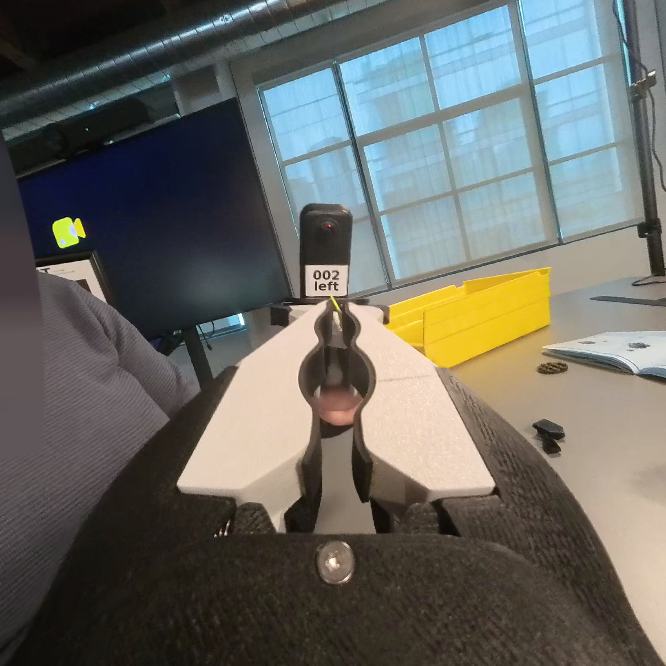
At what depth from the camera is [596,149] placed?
2769mm

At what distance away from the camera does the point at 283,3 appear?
211.9cm

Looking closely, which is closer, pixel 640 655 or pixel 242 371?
pixel 640 655

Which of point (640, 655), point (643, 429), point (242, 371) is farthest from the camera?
point (643, 429)

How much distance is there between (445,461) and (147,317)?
6.411 feet

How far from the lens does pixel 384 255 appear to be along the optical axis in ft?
10.002

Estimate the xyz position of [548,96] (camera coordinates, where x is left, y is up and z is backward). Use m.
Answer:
(-1.813, 1.986, -2.748)

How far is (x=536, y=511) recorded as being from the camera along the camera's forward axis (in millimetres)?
60

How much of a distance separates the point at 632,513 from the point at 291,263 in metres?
3.056

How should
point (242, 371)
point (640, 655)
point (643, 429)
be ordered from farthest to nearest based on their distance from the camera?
point (643, 429) > point (242, 371) > point (640, 655)

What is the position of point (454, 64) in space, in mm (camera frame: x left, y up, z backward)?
(-1023, 2267, -2771)

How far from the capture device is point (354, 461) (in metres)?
0.304

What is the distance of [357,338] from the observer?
0.354 feet

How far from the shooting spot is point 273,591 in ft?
0.154

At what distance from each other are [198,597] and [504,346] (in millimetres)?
584

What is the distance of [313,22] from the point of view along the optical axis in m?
2.240

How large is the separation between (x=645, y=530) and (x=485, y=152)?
3367mm

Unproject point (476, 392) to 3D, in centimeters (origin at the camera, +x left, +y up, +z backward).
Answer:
(-17.6, -7.3, -39.9)

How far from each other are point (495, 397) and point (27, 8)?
378.9 cm

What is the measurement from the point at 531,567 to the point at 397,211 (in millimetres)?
3207

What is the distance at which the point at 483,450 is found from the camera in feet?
0.232

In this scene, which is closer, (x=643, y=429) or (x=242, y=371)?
(x=242, y=371)
